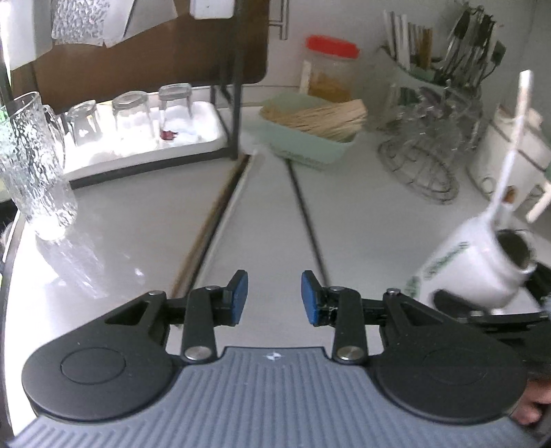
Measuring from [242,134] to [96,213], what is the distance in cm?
25.5

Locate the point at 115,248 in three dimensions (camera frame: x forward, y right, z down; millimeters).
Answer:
(236, -169, 34)

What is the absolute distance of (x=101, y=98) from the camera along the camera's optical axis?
0.929 feet

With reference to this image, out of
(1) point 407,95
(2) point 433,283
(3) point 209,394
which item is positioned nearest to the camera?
(3) point 209,394

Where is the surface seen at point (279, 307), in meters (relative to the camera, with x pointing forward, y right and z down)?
(0.223, 0.004, 0.081)

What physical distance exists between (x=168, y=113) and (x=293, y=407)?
0.368 meters

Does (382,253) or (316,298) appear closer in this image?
(316,298)

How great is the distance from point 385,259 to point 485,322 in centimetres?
15.4

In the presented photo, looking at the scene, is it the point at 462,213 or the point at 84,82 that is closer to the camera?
the point at 84,82

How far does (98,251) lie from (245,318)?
0.566 ft

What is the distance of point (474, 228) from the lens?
0.516ft

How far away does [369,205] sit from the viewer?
1.088 feet

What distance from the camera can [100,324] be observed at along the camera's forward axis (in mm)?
62

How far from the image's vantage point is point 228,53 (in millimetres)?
317

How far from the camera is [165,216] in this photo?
0.275 meters

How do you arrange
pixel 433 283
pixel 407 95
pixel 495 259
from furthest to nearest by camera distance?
pixel 407 95 → pixel 433 283 → pixel 495 259

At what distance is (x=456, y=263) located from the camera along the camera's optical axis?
16.3 centimetres

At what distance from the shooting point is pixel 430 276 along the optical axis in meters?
0.191

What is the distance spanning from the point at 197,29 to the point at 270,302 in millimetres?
359

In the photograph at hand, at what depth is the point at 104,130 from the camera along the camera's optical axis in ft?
1.013

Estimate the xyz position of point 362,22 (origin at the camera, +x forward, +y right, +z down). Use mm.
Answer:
(389, 176, -391)

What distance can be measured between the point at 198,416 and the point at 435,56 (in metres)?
0.745

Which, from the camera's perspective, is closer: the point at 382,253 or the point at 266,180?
the point at 382,253
